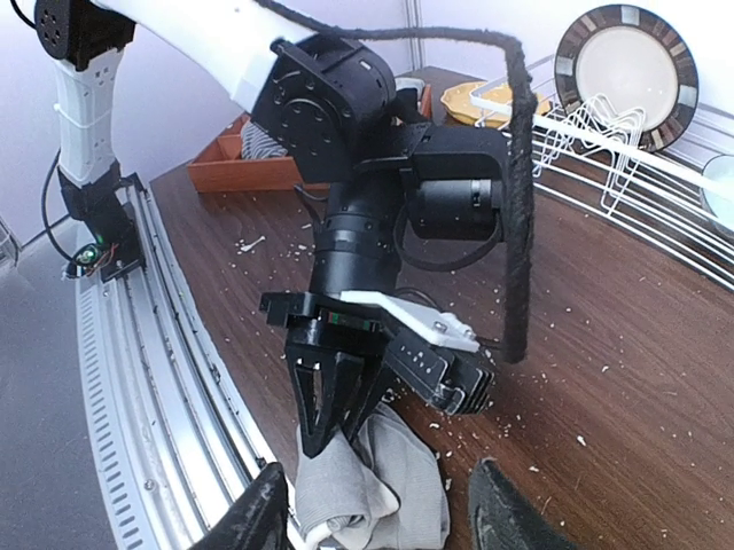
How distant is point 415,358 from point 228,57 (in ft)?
0.633

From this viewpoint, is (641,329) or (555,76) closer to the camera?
(641,329)

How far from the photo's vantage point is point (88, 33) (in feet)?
0.714

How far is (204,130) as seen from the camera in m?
0.690

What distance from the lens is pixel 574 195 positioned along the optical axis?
1.431 ft

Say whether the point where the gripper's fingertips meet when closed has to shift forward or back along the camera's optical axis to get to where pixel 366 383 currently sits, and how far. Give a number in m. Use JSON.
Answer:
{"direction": "forward", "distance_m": 0.141}

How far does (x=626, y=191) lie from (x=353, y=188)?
15.58 inches

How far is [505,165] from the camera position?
0.206 meters

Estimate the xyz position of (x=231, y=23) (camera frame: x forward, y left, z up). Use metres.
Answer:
(0.179, 0.080, 0.140)

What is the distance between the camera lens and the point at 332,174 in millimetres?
221

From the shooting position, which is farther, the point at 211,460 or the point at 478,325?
the point at 478,325

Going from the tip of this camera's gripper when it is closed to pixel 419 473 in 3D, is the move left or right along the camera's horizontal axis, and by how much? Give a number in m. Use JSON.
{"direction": "right", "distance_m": 0.030}

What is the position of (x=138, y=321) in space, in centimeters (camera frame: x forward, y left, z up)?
(38.5, 26.6, -5.6)

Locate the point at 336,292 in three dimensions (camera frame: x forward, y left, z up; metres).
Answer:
(0.234, 0.022, -0.012)

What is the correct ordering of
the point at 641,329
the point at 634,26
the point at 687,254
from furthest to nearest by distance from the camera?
the point at 634,26 > the point at 687,254 > the point at 641,329

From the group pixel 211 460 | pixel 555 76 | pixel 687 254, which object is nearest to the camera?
pixel 211 460

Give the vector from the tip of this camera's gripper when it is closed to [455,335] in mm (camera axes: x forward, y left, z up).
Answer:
(94, -39, 24)

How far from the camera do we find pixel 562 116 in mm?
540

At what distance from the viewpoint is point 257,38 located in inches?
7.09

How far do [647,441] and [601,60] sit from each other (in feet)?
1.674

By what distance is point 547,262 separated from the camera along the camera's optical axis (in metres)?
0.366

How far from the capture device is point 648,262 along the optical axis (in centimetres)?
34.5

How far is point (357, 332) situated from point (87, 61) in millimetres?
327

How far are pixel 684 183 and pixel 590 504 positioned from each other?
0.473 metres

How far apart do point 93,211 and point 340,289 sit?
0.417 metres

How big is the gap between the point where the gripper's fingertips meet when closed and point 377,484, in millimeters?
168

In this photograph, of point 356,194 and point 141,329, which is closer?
point 356,194
